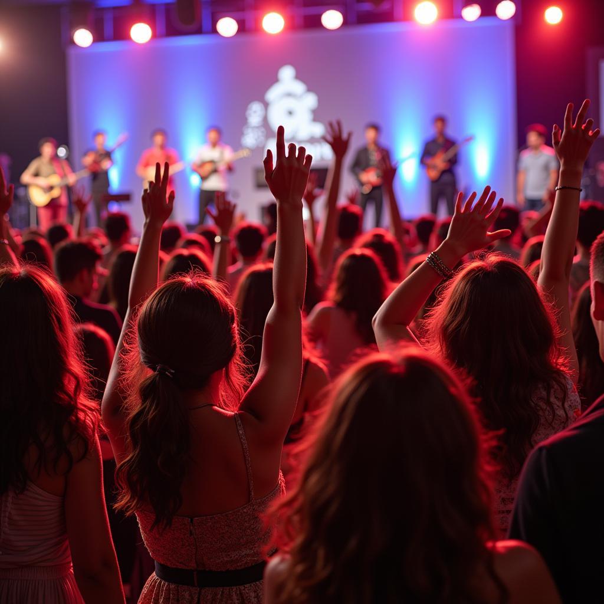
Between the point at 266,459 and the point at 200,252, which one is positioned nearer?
the point at 266,459

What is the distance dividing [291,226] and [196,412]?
1.51 feet

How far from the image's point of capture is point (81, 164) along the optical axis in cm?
1446

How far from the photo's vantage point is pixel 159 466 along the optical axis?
4.92ft

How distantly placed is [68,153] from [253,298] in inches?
498

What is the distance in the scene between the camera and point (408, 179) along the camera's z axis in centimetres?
1345

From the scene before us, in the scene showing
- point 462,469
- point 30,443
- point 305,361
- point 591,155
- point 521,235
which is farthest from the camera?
point 591,155

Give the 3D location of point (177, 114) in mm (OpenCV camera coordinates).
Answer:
(-2264, -3398, 14102)

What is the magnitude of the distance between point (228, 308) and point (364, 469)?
0.72m

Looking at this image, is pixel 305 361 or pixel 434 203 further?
pixel 434 203

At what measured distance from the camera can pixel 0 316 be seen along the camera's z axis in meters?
1.55

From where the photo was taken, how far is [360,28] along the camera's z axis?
43.4 ft

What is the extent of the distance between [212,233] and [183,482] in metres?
4.35

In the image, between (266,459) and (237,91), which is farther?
(237,91)

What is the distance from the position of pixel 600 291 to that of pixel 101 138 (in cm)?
1184

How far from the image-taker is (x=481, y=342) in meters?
1.73

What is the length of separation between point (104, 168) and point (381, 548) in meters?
11.8

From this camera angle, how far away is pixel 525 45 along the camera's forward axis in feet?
41.1

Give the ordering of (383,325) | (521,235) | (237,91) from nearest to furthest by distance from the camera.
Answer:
(383,325) < (521,235) < (237,91)

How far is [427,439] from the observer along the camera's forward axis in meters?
1.00

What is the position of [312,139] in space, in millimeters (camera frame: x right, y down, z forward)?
(178, -2802, 13398)

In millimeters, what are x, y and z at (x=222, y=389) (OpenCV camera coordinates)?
(-186, 204, 1812)

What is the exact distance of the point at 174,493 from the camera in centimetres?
153
